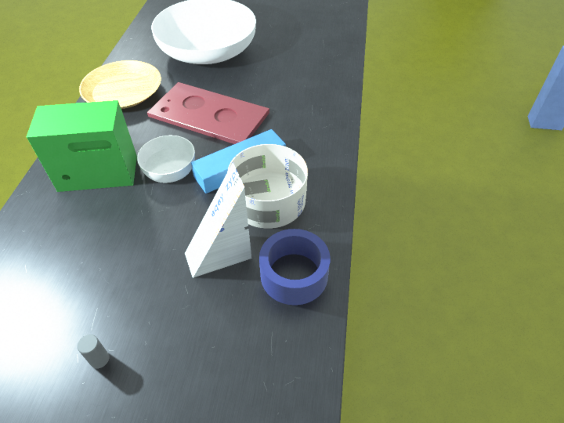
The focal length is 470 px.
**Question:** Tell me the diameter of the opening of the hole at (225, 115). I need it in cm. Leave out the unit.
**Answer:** 5

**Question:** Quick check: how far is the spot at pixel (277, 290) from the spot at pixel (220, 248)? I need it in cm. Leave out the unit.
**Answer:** 10

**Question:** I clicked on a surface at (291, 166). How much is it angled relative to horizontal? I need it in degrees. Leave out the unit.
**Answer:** 89

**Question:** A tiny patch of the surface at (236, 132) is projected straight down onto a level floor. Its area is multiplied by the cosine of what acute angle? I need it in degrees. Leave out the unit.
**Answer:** 0

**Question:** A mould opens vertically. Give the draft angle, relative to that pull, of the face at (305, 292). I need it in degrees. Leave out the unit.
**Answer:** 0

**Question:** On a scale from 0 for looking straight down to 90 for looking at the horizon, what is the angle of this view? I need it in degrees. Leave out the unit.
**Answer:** 40

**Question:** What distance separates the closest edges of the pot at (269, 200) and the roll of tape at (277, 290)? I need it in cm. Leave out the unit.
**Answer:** 4

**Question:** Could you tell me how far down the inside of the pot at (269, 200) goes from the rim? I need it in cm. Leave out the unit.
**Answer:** 7

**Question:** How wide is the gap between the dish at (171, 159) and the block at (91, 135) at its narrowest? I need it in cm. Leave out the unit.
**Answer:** 1

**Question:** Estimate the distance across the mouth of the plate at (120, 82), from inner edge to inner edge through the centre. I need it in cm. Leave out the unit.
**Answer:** 16

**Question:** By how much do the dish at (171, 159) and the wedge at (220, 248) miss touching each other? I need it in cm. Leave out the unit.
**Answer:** 15

